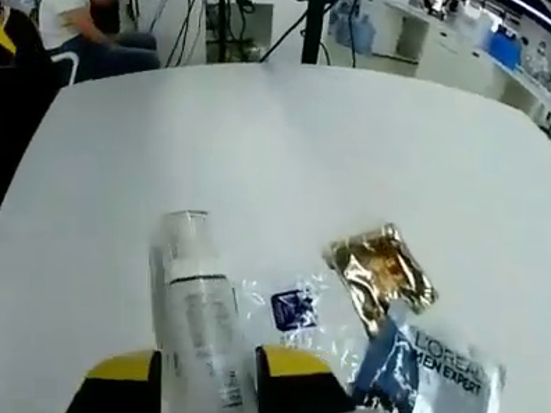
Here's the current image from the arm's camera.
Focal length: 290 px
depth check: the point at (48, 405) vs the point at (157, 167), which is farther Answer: the point at (157, 167)
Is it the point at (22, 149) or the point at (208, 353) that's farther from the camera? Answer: the point at (22, 149)
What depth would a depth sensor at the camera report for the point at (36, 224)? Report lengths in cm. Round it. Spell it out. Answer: fifteen centimetres
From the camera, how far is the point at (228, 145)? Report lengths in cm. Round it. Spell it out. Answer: twenty-four centimetres
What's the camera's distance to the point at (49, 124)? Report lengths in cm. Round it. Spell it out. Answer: twenty-three centimetres
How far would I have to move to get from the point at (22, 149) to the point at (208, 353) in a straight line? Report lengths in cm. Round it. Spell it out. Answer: twenty-eight centimetres
